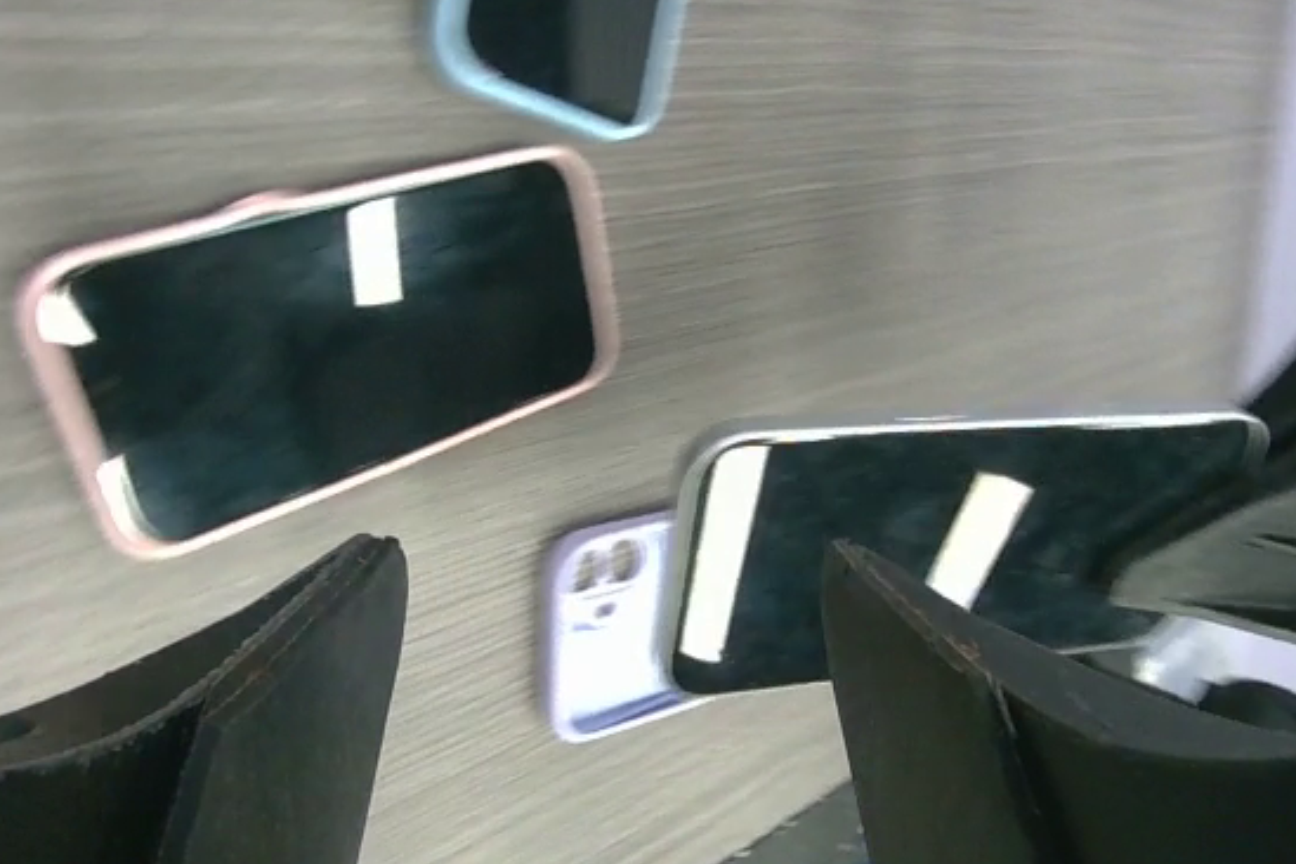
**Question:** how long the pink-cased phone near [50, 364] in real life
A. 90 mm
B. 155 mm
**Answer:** B

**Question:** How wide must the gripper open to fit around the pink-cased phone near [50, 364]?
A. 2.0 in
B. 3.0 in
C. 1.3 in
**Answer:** B

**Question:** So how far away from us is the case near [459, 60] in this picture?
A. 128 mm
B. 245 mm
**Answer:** B

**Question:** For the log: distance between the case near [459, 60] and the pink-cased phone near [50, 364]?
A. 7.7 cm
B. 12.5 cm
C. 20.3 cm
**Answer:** B

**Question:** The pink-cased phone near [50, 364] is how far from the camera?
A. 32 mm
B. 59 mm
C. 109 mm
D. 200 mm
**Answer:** D

